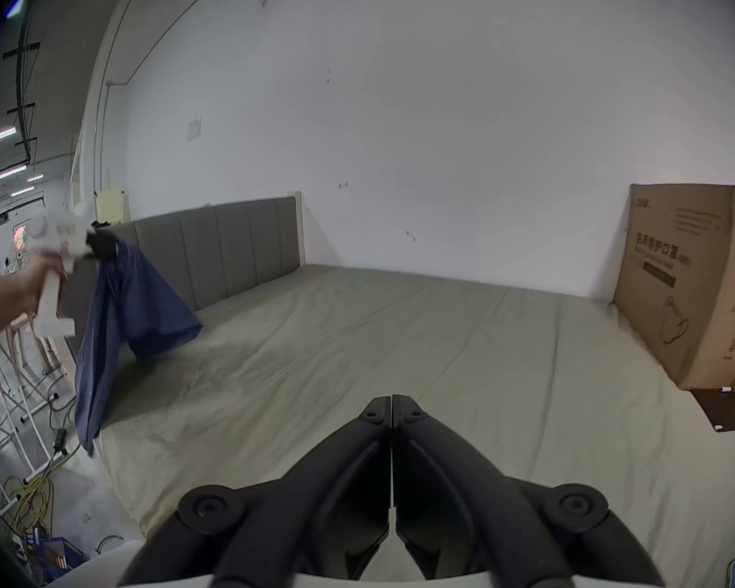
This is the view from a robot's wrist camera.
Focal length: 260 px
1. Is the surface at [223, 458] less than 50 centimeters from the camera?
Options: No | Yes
Yes
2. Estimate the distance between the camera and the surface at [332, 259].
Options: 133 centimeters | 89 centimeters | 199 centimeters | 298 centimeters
133 centimeters
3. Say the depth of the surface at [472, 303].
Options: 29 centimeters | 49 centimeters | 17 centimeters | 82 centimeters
82 centimeters
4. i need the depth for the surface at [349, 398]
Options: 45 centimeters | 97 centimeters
45 centimeters
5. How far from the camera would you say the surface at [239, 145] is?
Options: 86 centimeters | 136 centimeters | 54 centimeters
136 centimeters
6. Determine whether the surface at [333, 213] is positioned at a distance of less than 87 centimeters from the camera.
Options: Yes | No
No
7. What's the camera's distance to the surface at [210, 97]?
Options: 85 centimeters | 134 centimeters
134 centimeters
